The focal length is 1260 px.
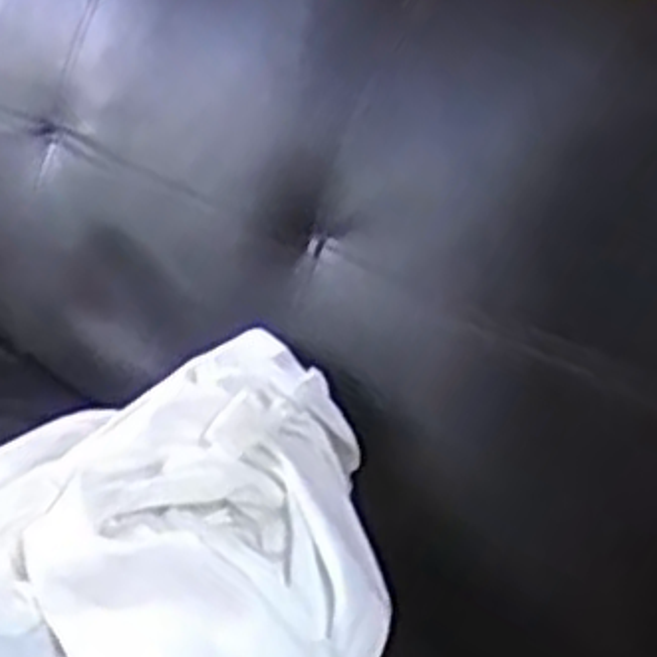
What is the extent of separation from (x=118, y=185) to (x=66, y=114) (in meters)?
0.122

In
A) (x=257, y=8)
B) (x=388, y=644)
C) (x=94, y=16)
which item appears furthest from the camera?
(x=94, y=16)

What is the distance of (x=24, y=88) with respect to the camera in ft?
4.222

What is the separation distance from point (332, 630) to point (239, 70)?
46.4cm

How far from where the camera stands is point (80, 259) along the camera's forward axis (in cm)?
119.4

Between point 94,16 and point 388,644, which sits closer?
point 388,644

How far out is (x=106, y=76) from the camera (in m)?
1.181

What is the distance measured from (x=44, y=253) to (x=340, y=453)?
465 mm

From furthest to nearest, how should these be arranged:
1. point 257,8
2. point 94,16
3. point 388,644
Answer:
point 94,16 > point 257,8 > point 388,644

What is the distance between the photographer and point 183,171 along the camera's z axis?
1.081 m

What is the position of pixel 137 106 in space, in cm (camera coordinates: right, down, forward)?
(-17.4, -20.3, 114.0)

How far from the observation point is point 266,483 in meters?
0.899

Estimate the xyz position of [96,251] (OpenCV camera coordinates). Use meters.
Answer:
(-0.219, -0.073, 1.174)

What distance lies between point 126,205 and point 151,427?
267mm

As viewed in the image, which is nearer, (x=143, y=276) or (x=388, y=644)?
(x=388, y=644)

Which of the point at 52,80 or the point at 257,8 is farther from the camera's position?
the point at 52,80

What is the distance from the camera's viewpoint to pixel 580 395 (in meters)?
0.871

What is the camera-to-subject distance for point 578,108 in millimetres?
832

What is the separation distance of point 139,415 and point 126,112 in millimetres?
319

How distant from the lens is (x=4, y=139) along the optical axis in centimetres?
130.0

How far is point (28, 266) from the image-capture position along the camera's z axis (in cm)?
125.6

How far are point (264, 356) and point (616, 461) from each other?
0.267 meters

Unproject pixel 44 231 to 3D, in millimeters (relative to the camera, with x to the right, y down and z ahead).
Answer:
(-282, -97, 1235)
